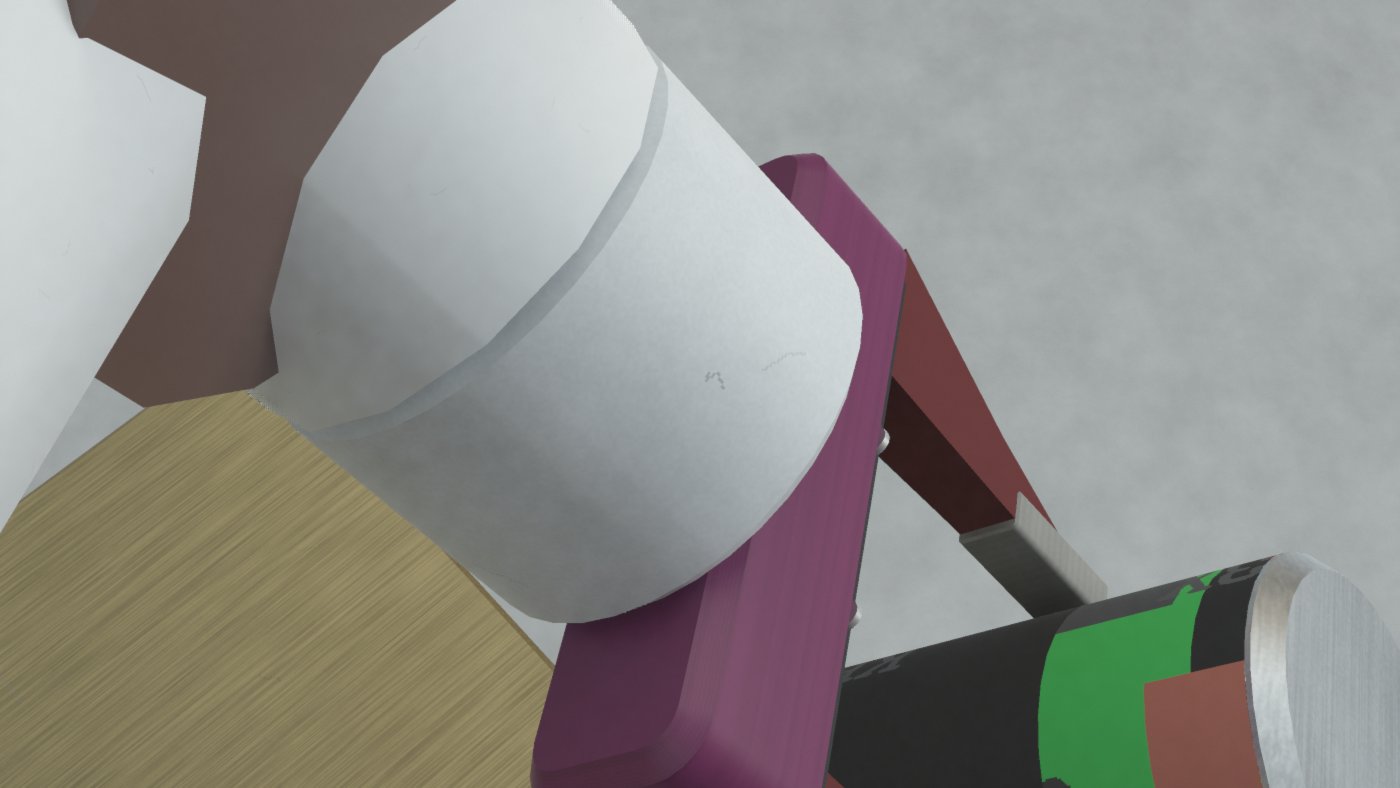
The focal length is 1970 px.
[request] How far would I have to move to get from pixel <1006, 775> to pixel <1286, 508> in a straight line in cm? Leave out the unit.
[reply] 116.0
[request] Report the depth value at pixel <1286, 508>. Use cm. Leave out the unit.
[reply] 142.7
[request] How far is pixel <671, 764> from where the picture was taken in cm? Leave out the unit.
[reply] 25.3
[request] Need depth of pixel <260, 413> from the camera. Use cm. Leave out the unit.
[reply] 62.0
